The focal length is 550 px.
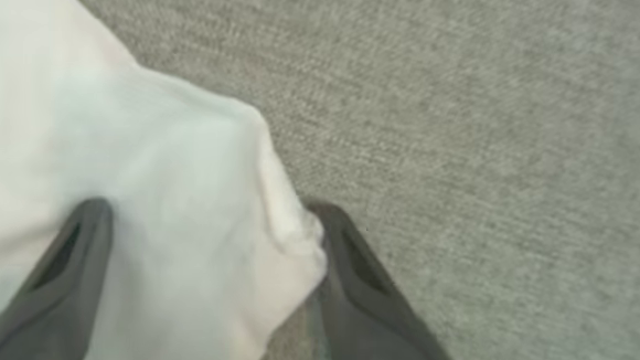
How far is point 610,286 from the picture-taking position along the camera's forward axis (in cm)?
11.1

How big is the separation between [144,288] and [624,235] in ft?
0.282

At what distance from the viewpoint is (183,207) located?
90 mm

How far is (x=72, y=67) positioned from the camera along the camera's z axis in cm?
8.3

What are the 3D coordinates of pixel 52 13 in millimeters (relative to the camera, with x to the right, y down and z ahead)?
(-43, -27, 81)

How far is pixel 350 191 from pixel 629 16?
0.059 meters

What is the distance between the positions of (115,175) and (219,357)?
0.036 metres

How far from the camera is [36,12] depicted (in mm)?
80

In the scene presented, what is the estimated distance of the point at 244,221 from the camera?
9.1 cm

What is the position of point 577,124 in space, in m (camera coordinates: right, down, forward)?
(0.044, -0.010, 0.107)

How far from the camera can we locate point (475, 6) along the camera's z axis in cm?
10.1

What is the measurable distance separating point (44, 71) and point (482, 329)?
3.47 inches

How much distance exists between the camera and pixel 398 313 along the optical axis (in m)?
0.082

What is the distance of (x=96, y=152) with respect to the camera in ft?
0.283

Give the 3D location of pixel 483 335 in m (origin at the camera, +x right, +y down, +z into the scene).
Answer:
(0.028, 0.027, 0.105)

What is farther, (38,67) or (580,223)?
(580,223)

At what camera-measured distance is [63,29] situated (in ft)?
0.268

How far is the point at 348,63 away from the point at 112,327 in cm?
6.1

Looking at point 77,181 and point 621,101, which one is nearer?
point 77,181
